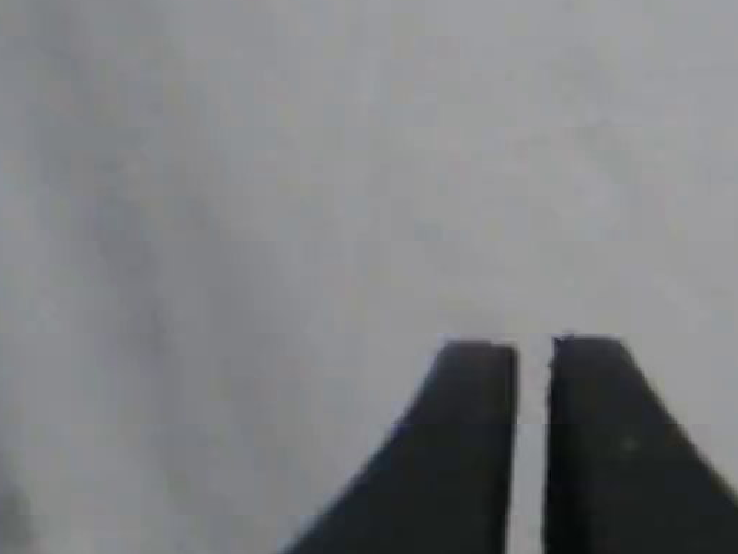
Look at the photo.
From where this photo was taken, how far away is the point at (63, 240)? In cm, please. 87.2
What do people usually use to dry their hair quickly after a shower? A hair dryer.
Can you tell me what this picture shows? It is a blurry view of a pale grey surface with soft darker streaks on the left and two dark gripper fingers at the bottom.
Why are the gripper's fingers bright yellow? They aren't yellow; they're dark, nearly black.
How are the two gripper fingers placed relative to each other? They are side by side with a narrow gap between them.
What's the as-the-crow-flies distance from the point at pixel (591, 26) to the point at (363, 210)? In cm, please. 18.0
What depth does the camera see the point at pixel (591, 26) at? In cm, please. 74.3
